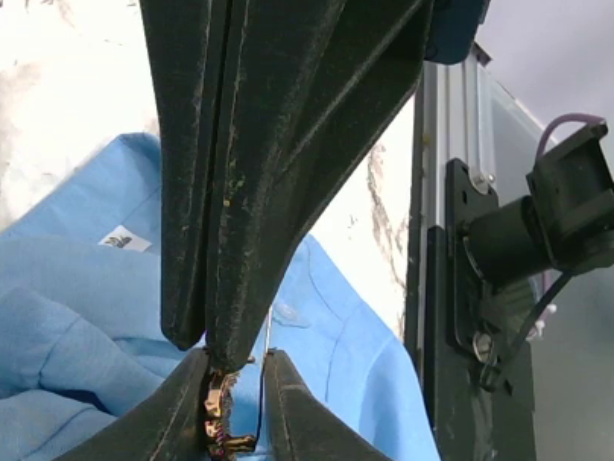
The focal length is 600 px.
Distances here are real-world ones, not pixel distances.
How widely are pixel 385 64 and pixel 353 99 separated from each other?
0.011 m

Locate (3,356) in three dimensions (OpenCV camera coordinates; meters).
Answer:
(-0.085, 0.035, 0.158)

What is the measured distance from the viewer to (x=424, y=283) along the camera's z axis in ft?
1.555

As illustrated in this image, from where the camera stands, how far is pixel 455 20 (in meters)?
0.132

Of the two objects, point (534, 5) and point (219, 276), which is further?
point (534, 5)

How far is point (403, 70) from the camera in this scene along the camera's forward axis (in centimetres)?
13.6

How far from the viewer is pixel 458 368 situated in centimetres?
44.4

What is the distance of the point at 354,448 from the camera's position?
83 mm

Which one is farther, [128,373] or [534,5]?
[534,5]

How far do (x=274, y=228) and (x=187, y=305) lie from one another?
0.021m

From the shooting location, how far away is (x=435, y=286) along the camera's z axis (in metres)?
0.469

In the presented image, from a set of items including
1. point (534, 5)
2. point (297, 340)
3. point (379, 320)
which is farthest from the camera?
point (534, 5)

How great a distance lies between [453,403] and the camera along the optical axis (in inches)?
16.70

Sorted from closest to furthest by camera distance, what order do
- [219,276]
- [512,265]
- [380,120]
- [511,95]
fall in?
[219,276] → [380,120] → [512,265] → [511,95]

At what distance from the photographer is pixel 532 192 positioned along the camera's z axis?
47.5 cm

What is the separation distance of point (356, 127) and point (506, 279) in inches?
15.66

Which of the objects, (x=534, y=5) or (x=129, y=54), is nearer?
(x=129, y=54)

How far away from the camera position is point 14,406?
13.7 centimetres

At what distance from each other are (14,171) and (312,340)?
18.2cm

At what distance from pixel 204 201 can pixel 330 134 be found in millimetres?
42

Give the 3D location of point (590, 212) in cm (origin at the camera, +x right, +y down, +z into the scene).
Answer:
(19.2, -1.1, 42.0)

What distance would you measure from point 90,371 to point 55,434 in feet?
0.078

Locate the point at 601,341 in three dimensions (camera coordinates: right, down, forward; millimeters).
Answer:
(316, 120, 652)
